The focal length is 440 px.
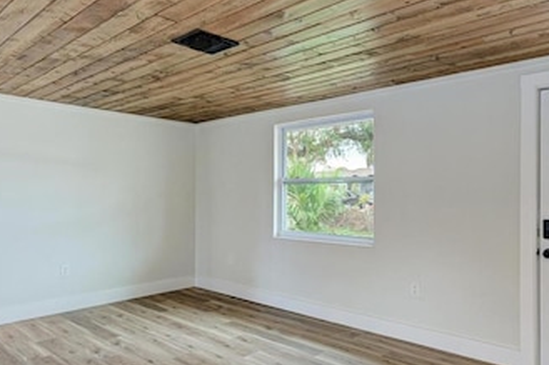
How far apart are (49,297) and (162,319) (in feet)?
4.10

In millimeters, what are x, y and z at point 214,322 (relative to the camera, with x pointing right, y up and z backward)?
(-565, -1373, -4379)

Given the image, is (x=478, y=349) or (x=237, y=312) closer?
(x=478, y=349)

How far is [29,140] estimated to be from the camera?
4788mm

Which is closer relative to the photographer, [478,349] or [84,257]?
[478,349]

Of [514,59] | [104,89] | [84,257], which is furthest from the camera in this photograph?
[84,257]

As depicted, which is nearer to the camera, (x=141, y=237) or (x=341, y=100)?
(x=341, y=100)

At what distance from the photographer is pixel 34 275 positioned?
4.75m

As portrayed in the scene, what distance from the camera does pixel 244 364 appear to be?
10.9 ft

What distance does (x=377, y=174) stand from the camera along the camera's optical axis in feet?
12.9

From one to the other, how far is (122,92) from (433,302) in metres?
3.35

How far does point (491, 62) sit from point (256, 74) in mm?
1757

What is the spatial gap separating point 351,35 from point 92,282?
13.2ft

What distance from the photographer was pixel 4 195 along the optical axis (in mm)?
4618

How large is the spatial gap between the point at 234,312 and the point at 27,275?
209 centimetres

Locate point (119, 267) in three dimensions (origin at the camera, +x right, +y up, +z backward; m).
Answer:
(-1.77, -0.99, -5.34)

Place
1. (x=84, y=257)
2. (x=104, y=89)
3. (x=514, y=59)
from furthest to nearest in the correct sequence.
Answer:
(x=84, y=257) > (x=104, y=89) > (x=514, y=59)

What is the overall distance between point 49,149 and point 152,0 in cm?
325

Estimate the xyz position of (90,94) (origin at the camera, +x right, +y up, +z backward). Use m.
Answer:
(-1.71, 0.83, -4.43)

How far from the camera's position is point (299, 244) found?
4.64 meters

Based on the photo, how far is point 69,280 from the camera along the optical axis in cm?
497

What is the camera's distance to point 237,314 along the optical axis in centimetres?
464

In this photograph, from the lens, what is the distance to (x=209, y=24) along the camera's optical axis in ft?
8.12
